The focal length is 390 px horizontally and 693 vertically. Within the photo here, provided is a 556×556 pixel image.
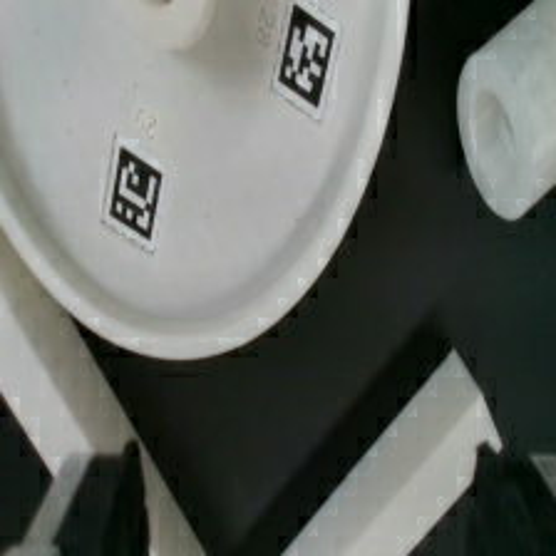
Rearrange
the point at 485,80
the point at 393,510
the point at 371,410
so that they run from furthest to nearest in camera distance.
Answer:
the point at 371,410, the point at 393,510, the point at 485,80

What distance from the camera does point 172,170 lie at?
0.610 ft

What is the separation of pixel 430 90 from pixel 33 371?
19.5 cm

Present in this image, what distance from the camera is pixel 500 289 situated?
0.667 feet

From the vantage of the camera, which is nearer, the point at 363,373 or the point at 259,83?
the point at 259,83

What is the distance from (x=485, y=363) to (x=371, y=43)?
114mm

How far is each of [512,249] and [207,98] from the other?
0.157m

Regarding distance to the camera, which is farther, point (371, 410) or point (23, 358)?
point (371, 410)

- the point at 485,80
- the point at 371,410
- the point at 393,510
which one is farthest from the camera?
the point at 371,410

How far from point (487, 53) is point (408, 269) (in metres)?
0.065

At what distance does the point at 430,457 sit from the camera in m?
0.186

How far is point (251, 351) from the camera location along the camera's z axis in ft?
0.670

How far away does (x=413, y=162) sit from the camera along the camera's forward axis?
191mm

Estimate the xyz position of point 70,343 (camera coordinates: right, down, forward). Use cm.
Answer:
(-10.2, 1.9, 19.1)

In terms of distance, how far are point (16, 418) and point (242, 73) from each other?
15.7 centimetres

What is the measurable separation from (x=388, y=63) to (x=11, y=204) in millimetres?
175

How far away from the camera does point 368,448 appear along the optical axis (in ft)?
0.708

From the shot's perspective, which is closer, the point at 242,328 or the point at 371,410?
the point at 242,328

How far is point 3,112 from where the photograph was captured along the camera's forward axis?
0.178 meters

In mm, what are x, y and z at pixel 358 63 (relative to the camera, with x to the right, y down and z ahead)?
(35, -54, 180)

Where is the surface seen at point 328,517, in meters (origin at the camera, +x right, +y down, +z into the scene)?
(0.024, 0.071, 0.204)

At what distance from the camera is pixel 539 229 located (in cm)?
19.8

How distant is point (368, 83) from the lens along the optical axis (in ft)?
0.594
